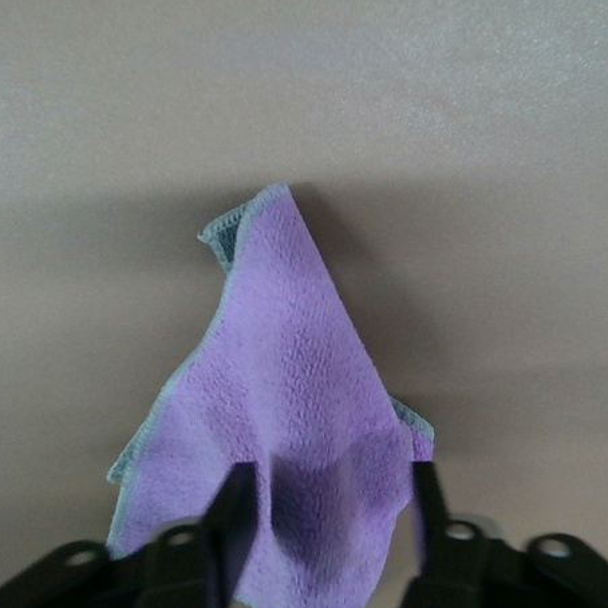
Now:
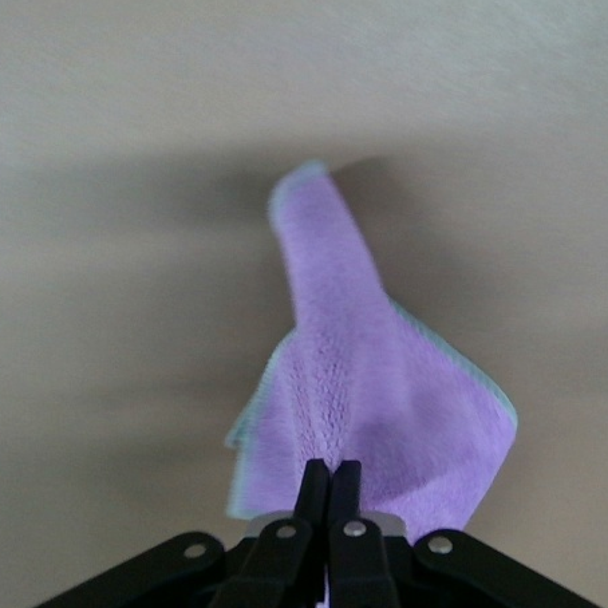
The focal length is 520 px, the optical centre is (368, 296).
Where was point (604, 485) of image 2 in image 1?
[503, 528]
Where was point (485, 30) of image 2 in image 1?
[347, 44]
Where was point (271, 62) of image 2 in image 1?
[131, 73]
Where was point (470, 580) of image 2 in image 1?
on the gripper
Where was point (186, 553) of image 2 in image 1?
on the gripper
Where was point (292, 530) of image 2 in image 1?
on the gripper
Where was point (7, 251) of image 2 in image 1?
out of view
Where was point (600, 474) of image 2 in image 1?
[498, 516]
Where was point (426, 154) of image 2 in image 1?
[294, 171]
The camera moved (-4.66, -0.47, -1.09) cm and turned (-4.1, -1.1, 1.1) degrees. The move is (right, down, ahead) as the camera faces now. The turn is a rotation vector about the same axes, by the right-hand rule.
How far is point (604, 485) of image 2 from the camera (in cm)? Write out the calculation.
Match in image 1: (503, 528)
Lens distortion: small
Without the rotation = (503, 528) rotated by (4.1, 1.1, -1.1) degrees = (514, 483)
Disparity in x = 514 - 604 = -90 px
Pixels from centre = 514 - 368 = 146 px
Depth = (focal length * move right - pixels from centre * move ahead) / disparity = (520 * (-4.66) - 146 * (-1.09)) / (-90) = (-2423.2 - (-159.14)) / (-90) = -2264.06 / (-90) = 25.2 cm
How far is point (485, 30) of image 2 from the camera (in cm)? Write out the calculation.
Match in image 1: (347, 44)
Lens distortion: small
Without the rotation = (347, 44) rotated by (4.1, 1.1, -1.1) degrees = (351, -3)
Disparity in x = 351 - 485 = -134 px
Pixels from centre = 351 - 368 = -17 px
Depth = (focal length * move right - pixels from centre * move ahead) / disparity = (520 * (-4.66) - (-17) * (-1.09)) / (-134) = (-2423.2 - 18.53) / (-134) = -2441.73 / (-134) = 18.2 cm
